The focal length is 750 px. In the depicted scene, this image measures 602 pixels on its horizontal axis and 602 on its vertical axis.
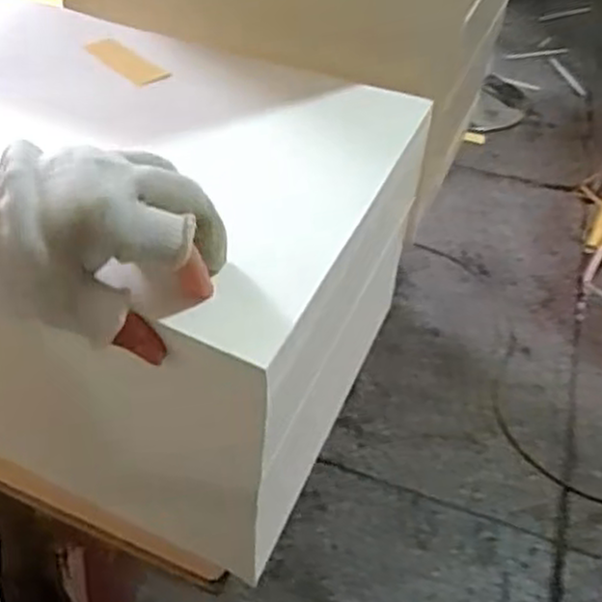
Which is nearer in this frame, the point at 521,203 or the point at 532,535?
the point at 532,535

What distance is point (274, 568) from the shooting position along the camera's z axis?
4.432 ft

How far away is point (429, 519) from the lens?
1.461m

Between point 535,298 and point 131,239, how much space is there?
171.8cm

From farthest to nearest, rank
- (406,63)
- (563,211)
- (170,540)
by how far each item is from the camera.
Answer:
1. (563,211)
2. (406,63)
3. (170,540)

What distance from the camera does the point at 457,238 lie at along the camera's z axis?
6.644ft

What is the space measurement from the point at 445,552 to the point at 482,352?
1.624ft

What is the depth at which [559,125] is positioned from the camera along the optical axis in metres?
2.450

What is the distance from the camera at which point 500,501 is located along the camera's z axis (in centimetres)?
149.3

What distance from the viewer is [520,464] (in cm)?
154.7

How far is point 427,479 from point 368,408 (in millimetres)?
183

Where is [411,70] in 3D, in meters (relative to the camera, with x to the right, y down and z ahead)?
(0.091, -0.190, 0.604)

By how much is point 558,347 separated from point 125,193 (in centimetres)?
160.7

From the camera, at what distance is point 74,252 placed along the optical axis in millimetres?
314

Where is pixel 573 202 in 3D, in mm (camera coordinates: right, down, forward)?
(777, -288, 2172)

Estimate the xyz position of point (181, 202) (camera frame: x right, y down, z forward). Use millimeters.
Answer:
(-54, -45, 334)

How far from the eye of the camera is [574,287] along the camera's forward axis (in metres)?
1.939

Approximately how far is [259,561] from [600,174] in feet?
6.765

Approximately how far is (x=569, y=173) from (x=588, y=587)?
126.7cm

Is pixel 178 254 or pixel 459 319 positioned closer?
pixel 178 254

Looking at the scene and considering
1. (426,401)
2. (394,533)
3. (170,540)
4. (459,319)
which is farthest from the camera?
(459,319)

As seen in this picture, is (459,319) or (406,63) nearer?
(406,63)

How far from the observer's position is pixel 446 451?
1558 mm
